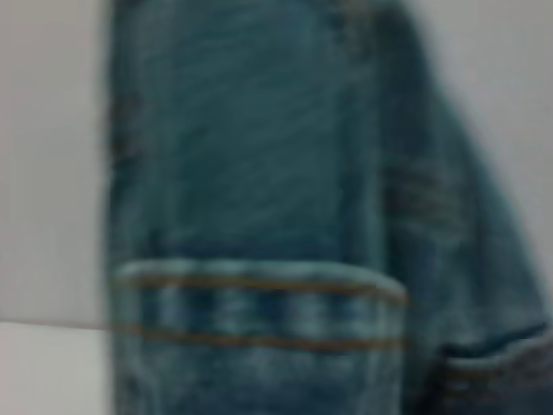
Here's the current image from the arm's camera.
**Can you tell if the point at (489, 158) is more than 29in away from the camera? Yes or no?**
no

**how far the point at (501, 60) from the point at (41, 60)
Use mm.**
374

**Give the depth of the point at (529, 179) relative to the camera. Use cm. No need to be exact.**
35

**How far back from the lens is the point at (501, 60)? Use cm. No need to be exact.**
34

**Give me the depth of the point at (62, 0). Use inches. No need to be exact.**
20

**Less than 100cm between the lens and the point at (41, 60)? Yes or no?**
yes

